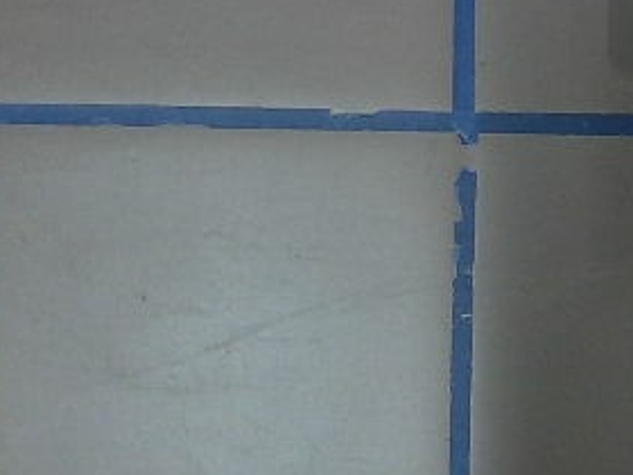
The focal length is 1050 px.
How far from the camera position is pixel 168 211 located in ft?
1.654

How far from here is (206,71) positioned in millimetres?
496

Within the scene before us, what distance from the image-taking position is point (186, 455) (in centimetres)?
51.3

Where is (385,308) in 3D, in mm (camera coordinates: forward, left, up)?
(494, -33, -34)

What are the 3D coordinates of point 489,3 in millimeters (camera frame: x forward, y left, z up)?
(475, -79, 108)

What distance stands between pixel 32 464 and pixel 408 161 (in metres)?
0.232

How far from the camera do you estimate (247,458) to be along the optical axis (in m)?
0.509

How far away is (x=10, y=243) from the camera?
0.516 m

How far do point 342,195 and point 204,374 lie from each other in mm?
108

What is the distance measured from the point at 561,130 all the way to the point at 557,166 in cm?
1.7

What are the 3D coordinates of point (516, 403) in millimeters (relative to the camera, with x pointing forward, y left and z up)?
(489, -95, -79)

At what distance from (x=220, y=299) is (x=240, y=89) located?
99mm

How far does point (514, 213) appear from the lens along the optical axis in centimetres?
48.2

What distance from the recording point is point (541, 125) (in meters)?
0.476

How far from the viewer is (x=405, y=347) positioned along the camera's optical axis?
1.621 ft

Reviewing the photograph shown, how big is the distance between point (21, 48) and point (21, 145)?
0.148 ft

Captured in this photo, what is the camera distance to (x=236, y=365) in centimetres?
50.6

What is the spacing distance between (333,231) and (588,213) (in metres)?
0.120
